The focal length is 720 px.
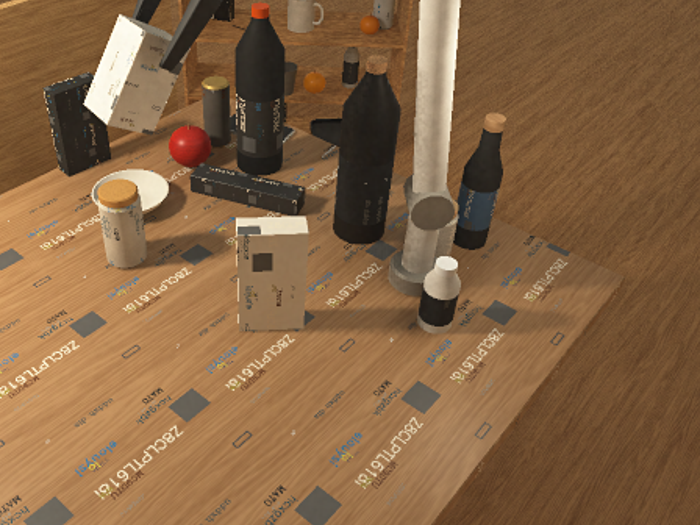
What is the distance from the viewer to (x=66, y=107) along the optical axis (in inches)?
47.91

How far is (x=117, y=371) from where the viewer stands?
960 millimetres

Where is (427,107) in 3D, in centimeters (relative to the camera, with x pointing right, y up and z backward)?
(9.8, 20.0, -93.2)

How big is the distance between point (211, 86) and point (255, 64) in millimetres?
159

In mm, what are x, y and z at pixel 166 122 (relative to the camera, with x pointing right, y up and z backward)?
(-385, 295, -1472)

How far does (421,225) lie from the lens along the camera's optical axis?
41.00 inches

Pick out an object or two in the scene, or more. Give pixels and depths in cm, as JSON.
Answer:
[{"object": "can", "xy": [216, 110], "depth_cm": 135.2}, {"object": "bottle", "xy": [480, 186], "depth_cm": 114.5}]

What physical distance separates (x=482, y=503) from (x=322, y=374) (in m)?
0.735

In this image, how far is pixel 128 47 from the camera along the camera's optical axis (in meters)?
0.830

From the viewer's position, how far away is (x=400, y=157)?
257.9 cm

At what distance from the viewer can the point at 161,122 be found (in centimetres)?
147.1

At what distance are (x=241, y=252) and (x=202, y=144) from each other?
0.444m

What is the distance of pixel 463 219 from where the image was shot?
1.195 m

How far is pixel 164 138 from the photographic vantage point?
4.673 ft

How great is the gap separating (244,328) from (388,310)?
8.65 inches
